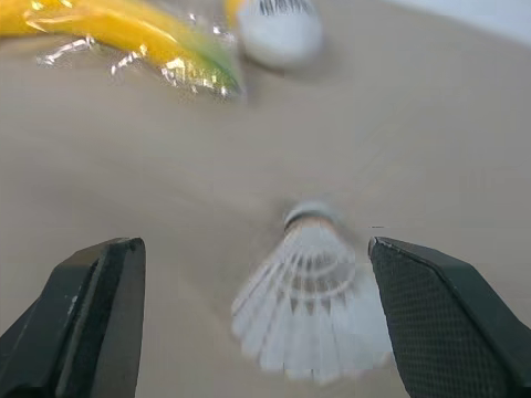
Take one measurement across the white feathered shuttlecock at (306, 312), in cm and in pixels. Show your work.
Real span ≈ 6.2 cm
Endpoints: (270, 256), (347, 375)
Span in pixels = √((347 - 270)² + (375 - 256)²) = 142 px
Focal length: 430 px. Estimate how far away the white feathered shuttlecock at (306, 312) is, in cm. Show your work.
Depth = focal length · real span / span in pixels = 430 · 6.2 / 142 = 18.8 cm
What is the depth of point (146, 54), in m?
0.299
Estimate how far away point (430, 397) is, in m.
0.075
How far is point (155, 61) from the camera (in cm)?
29.8
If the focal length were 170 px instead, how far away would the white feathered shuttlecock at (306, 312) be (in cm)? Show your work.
Depth = focal length · real span / span in pixels = 170 · 6.2 / 142 = 7.4 cm
